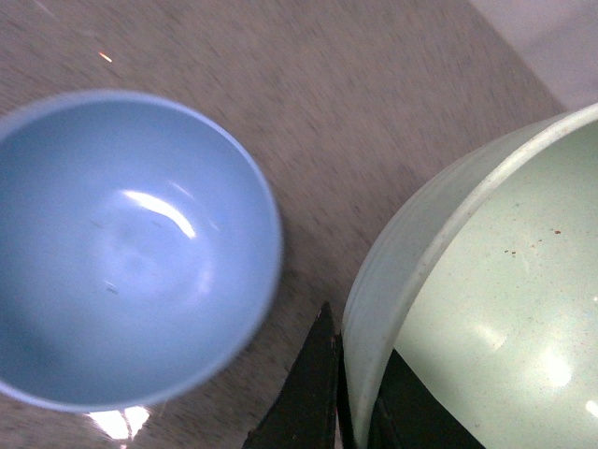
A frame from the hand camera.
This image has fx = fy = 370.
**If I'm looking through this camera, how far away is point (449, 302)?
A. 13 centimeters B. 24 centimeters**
A

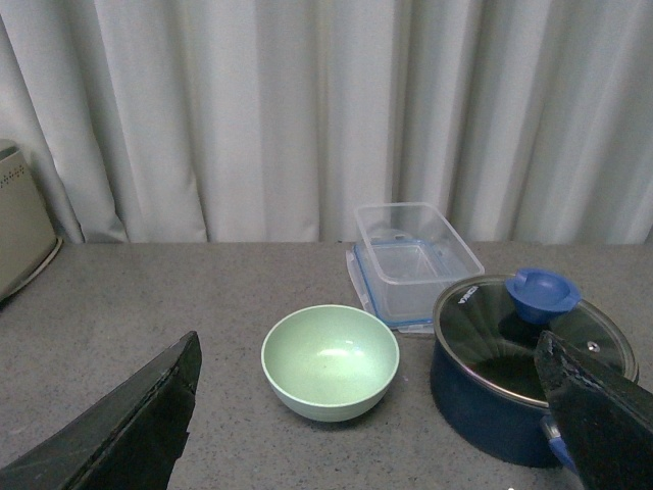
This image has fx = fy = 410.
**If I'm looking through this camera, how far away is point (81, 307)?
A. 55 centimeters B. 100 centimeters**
A

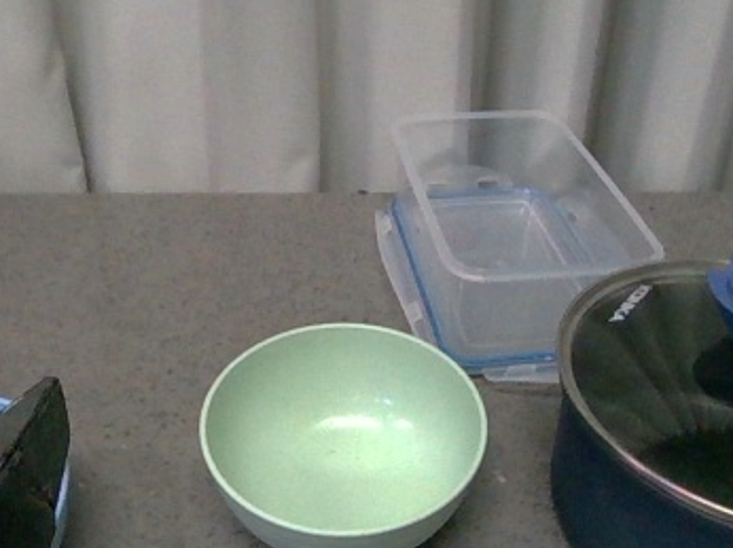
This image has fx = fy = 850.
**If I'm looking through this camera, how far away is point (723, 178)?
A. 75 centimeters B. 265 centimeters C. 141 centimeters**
A

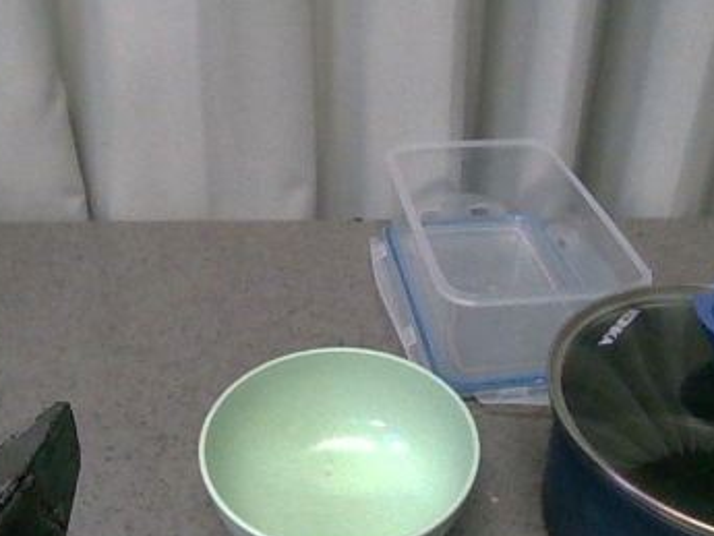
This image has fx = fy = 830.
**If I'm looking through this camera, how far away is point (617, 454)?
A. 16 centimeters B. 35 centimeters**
B

